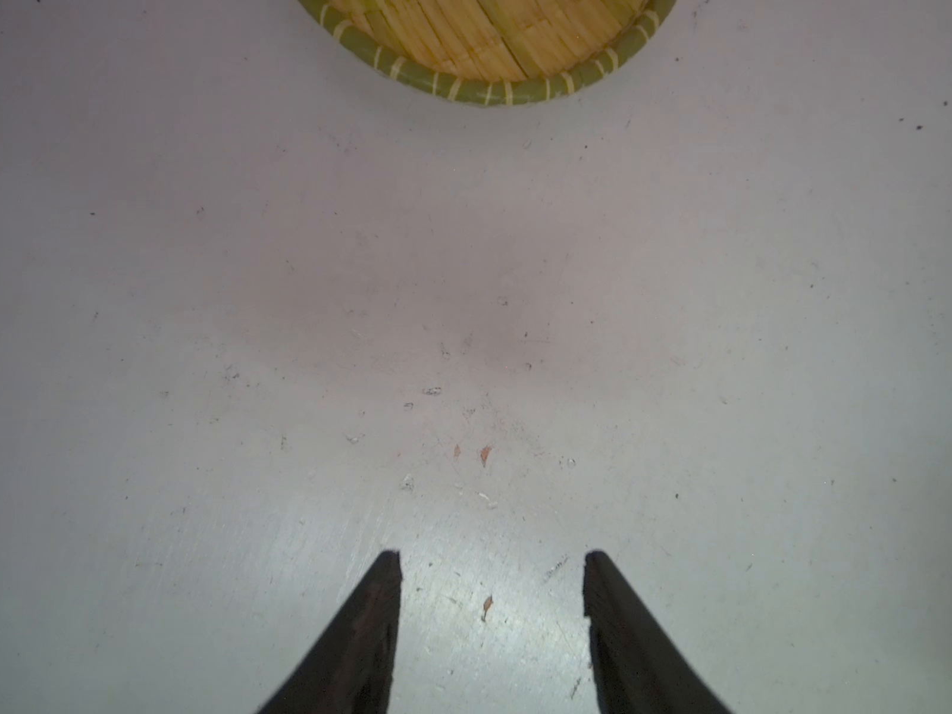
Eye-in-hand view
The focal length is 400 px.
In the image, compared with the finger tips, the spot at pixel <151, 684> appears lower.
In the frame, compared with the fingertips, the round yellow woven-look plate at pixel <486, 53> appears higher.
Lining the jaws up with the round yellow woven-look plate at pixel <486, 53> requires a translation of 0 centimetres left and 11 centimetres up.
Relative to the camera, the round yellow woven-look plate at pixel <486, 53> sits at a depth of 16 centimetres.
